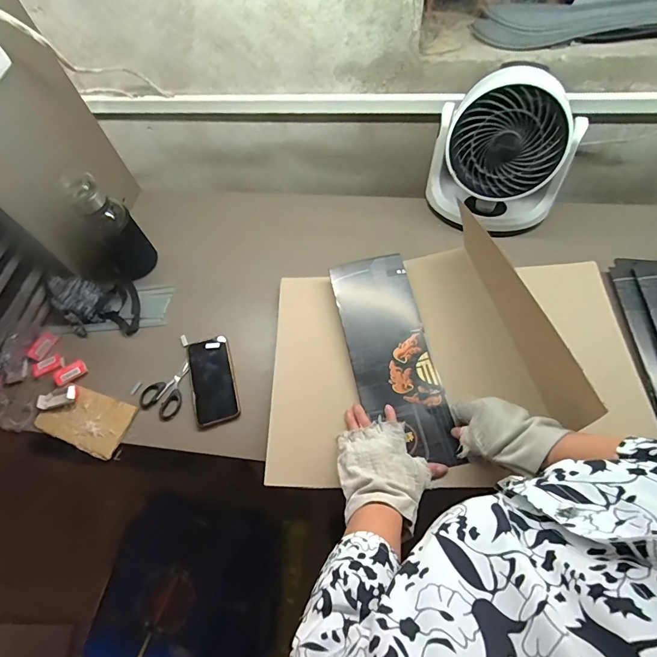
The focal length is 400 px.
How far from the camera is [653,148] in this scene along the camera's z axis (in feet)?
2.808

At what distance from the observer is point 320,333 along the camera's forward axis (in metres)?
0.713

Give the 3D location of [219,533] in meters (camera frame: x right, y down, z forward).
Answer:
(-0.318, 0.598, 1.151)

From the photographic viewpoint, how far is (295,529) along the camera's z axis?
1288 mm

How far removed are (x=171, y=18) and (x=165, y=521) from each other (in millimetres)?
1176

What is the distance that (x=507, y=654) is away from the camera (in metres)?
0.186

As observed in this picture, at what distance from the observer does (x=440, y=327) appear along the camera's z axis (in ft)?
2.503

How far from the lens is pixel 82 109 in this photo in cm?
78.3

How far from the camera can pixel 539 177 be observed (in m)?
0.704

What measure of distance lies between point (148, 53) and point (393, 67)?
1.620 ft

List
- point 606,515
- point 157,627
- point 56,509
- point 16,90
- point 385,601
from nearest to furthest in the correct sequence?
point 385,601, point 606,515, point 16,90, point 157,627, point 56,509

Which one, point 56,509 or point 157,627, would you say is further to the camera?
point 56,509

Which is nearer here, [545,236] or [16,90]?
[16,90]

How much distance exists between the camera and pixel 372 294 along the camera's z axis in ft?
2.421

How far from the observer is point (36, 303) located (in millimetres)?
789

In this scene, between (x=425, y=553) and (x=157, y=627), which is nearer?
(x=425, y=553)

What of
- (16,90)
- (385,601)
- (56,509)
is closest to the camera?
(385,601)

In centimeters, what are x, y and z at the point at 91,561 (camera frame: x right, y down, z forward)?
(-78.8, 77.4, 131.3)

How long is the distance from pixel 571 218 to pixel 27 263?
112.3cm

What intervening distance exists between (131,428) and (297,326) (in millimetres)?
344

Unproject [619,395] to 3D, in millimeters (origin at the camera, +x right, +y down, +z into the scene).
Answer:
(591, 136, 804)

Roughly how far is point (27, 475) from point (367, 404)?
1448 millimetres

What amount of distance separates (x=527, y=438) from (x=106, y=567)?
1.436m
